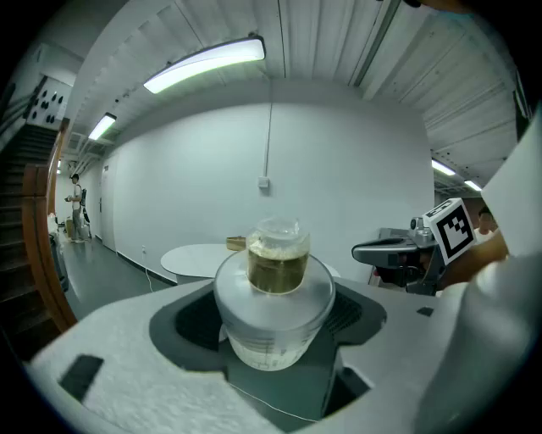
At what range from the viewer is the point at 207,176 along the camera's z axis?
46.69 inches

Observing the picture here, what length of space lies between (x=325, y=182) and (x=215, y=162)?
1066mm

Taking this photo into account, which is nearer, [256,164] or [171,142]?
[256,164]

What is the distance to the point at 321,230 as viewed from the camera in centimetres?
106.3

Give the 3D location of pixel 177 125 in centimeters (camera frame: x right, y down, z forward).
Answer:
(-120.5, -117.4, 123.0)

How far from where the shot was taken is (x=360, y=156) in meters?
0.980

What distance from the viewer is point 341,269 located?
1.049 metres

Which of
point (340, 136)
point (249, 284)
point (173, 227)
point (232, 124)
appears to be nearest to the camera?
point (249, 284)

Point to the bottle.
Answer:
(273, 297)

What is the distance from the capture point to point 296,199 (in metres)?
1.080

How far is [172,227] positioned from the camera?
128.1 cm

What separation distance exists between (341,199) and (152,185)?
7.236 ft

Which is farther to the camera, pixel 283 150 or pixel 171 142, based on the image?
pixel 171 142

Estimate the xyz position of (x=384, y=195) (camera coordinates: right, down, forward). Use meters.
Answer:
(1.067, -0.199, 0.964)

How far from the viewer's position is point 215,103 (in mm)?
1149

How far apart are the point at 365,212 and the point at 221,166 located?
1.420 metres

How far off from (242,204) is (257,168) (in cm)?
36.0

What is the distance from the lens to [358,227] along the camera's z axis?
101.5 cm
